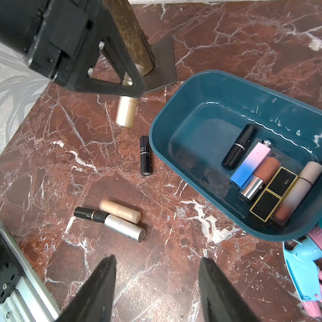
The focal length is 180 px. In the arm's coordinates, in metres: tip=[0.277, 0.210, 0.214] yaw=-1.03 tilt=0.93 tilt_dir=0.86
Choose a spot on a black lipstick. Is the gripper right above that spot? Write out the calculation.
Black lipstick: pixel (145, 155)
Spot straight below the gripper: (208, 253)
Gap right in the picture ≈ -0.101 m
Gap up in the picture ≈ 0.158 m
Picture right, in the arm's axes = (cos(yaw), sin(yaw)) = (cos(-1.03), sin(-1.03)) = (0.515, -0.857)
Picture up, in the arm's axes = (-sin(yaw), cos(yaw)) = (0.857, 0.515)
Move = gap right · picture right + gap up · picture up = -0.101 · (0.515, -0.857) + 0.158 · (0.857, 0.515) = (0.083, 0.168) m
Goal = tip + move = (0.277, 0.210) + (0.083, 0.168) = (0.360, 0.378) m
Length of the move = √(0.083² + 0.168²) = 0.187 m
Lined up (within 0.02 m)? 0.187 ≥ 0.02, so no
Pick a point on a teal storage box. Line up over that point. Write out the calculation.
Teal storage box: pixel (197, 119)
Spot straight below the gripper: (208, 253)
Gap right in the picture ≈ 0.001 m
Gap up in the picture ≈ 0.217 m
Picture right, in the arm's axes = (cos(yaw), sin(yaw)) = (cos(-1.03), sin(-1.03)) = (0.515, -0.857)
Picture up, in the arm's axes = (-sin(yaw), cos(yaw)) = (0.857, 0.515)
Move = gap right · picture right + gap up · picture up = 0.001 · (0.515, -0.857) + 0.217 · (0.857, 0.515) = (0.186, 0.111) m
Goal = tip + move = (0.277, 0.210) + (0.186, 0.111) = (0.463, 0.321) m
Length of the move = √(0.186² + 0.111²) = 0.217 m
Lined up to begin with (within 0.02 m)? 0.217 ≥ 0.02, so no
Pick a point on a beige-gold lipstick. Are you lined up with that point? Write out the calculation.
Beige-gold lipstick: pixel (125, 111)
Spot straight below the gripper: (208, 253)
Gap right in the picture ≈ -0.057 m
Gap up in the picture ≈ 0.139 m
Picture right, in the arm's axes = (cos(yaw), sin(yaw)) = (cos(-1.03), sin(-1.03)) = (0.515, -0.857)
Picture up, in the arm's axes = (-sin(yaw), cos(yaw)) = (0.857, 0.515)
Move = gap right · picture right + gap up · picture up = -0.057 · (0.515, -0.857) + 0.139 · (0.857, 0.515) = (0.090, 0.120) m
Goal = tip + move = (0.277, 0.210) + (0.090, 0.120) = (0.367, 0.330) m
Length of the move = √(0.090² + 0.120²) = 0.150 m
Lined up (within 0.02 m)? 0.150 ≥ 0.02, so no
